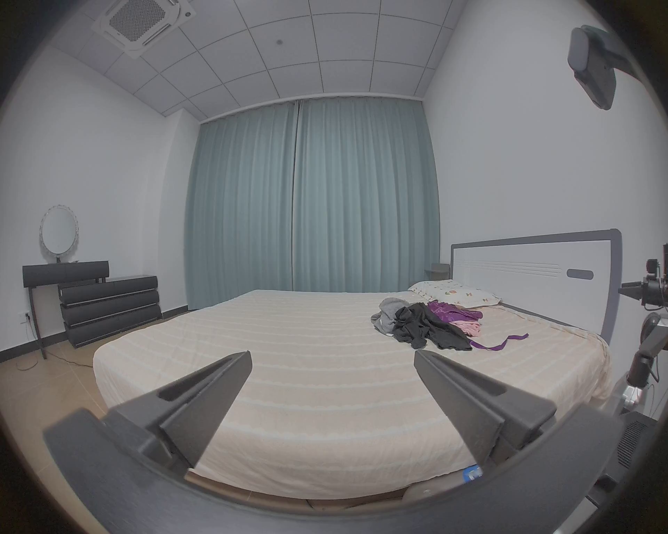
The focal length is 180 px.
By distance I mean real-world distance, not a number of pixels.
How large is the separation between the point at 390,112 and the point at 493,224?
1.919 meters

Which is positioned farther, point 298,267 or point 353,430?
point 298,267

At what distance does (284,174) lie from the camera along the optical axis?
76.98 inches

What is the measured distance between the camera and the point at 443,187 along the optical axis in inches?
68.13

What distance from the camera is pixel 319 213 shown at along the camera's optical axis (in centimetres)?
195.7

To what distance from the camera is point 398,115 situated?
71.99 inches

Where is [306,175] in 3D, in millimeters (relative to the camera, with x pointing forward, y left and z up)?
(1941, 312, 1059)

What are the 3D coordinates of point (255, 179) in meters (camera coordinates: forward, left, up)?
(1.980, 0.949, 1.067)

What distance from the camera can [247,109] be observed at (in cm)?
191.9

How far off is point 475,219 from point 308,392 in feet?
5.505

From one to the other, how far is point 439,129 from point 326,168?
1.417m

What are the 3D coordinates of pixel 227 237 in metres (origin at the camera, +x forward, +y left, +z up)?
(2.038, 1.319, 0.365)

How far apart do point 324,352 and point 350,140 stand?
2.241 meters

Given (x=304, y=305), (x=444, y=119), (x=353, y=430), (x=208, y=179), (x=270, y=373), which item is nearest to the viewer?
(x=353, y=430)

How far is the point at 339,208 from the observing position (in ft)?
6.375

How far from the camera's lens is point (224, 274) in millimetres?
2067

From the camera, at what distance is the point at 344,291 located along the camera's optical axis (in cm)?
198.1

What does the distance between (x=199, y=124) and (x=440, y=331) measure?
3.808 meters

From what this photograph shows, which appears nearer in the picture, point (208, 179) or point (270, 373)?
point (270, 373)

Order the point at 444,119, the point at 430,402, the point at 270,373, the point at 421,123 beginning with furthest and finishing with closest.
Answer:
the point at 421,123 → the point at 444,119 → the point at 270,373 → the point at 430,402

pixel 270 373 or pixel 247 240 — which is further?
pixel 247 240

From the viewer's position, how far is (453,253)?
1.570 meters

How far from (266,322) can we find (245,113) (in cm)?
287.4
